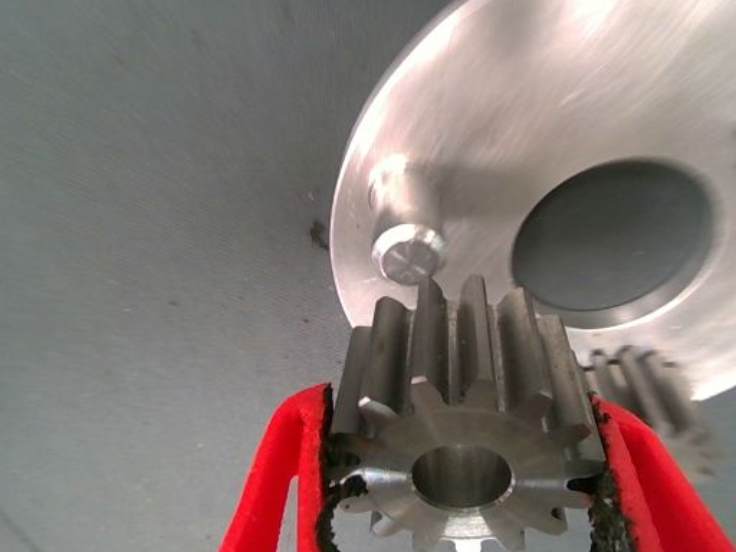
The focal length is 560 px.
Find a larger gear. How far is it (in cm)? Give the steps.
Pixel: (463, 430)
Opposite edges: (332, 437), (586, 397)
Span in pixels = sqrt((586 - 332)**2 + (437 - 397)**2) = 257 px
Physical span ~ 3.7 cm
Distance from the camera = focal length * physical span / span in pixels = 560 * 3.7 / 257 = 8.1 cm
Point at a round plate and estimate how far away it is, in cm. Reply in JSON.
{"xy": [628, 45], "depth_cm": 11.2}
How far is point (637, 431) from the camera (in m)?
0.083
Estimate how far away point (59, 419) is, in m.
0.182
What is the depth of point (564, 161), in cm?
12.7
